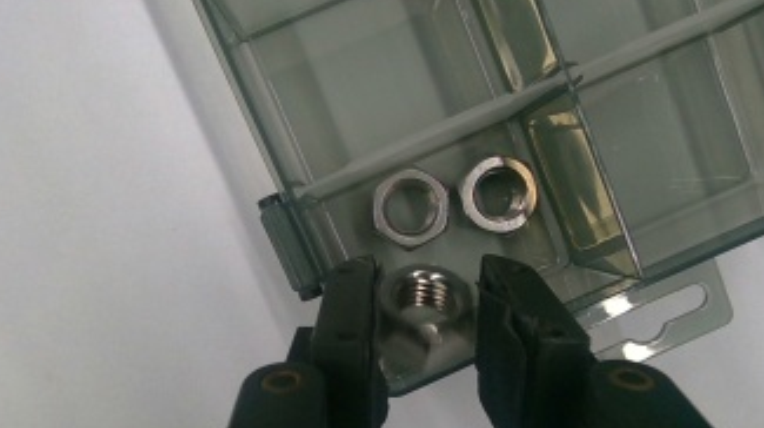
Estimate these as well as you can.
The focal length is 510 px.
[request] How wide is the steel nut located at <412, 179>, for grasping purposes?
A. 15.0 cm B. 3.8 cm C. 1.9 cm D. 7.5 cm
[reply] C
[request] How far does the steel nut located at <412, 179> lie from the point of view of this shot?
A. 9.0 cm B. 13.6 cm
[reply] B
